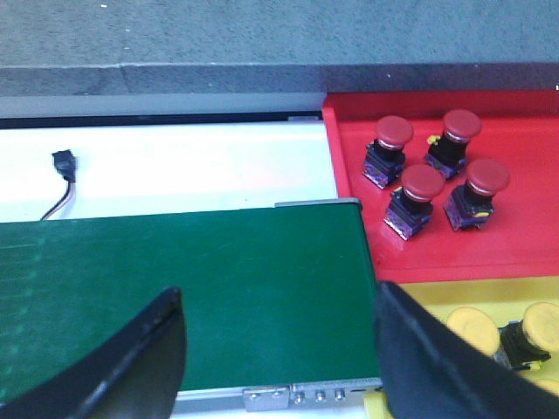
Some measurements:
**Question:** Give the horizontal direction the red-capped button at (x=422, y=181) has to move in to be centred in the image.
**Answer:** left

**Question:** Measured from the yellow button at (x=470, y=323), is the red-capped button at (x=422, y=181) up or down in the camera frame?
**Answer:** up

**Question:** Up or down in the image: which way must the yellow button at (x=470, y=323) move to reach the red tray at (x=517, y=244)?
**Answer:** up

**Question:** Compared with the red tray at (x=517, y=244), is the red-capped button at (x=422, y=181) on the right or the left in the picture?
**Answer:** left

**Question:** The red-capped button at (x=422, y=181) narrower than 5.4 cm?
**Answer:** yes

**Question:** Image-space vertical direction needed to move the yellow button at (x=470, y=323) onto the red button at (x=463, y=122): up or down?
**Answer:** up

